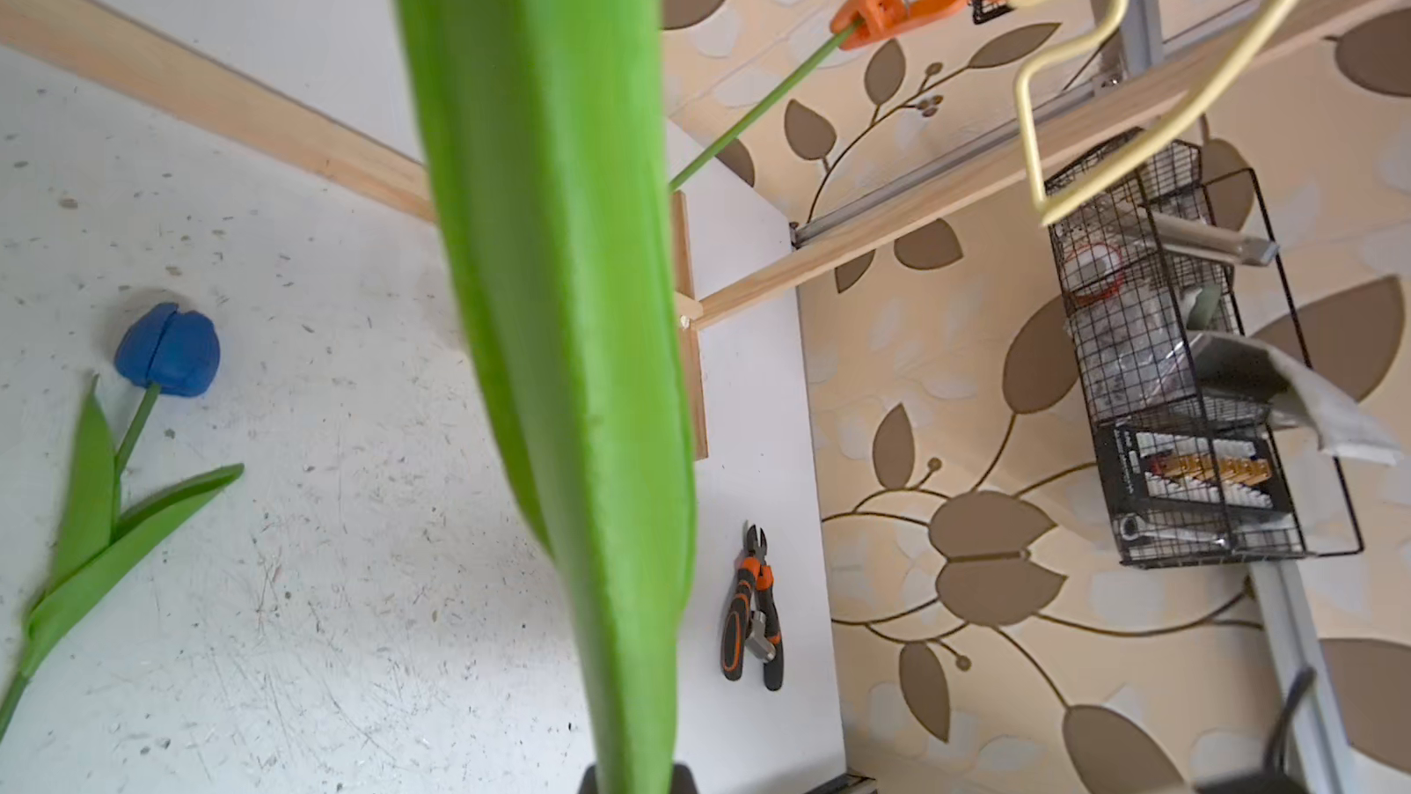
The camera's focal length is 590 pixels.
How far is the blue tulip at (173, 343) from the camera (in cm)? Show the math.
Physical span ≈ 3.6 cm
Edges: (157, 385), (186, 311)
Apparent span = √((186 − 157)² + (385 − 311)²) = 79 px
Depth = focal length × physical span ÷ apparent span = 590 × 3.6 ÷ 79 = 26.9 cm
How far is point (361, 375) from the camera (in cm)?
36.8
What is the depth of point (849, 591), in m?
0.828
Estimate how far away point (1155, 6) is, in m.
0.572
